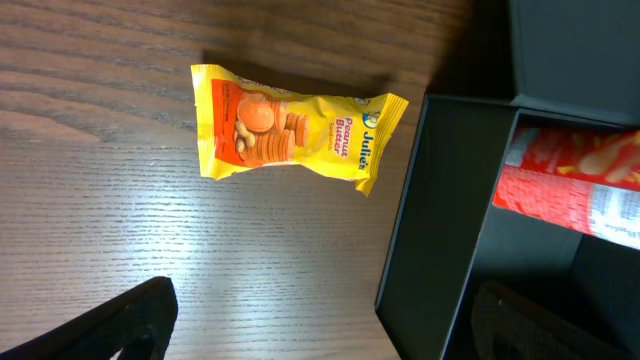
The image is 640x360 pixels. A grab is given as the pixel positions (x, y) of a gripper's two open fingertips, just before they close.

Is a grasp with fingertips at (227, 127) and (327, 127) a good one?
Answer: No

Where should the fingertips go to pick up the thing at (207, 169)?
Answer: [[292, 178], [305, 73]]

